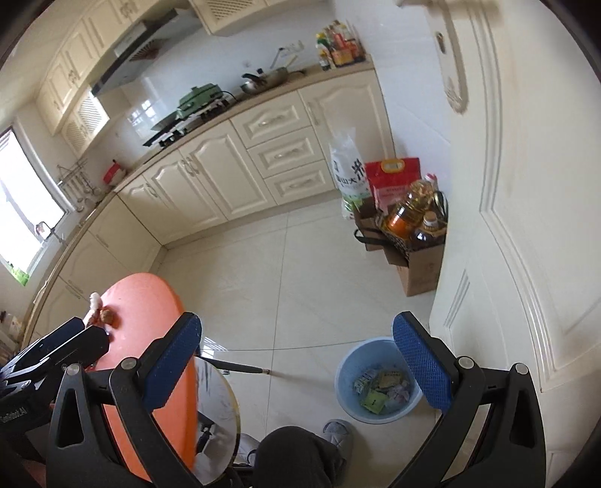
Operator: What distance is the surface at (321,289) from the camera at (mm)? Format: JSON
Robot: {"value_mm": 1045}
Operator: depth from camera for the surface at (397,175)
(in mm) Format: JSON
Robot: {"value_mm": 843}
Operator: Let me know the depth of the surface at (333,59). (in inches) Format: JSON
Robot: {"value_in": 34.2}
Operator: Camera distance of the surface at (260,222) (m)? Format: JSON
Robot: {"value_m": 1.577}
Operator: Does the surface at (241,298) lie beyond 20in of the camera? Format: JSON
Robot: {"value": true}
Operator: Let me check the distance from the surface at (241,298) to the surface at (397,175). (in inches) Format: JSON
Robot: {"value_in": 37.8}
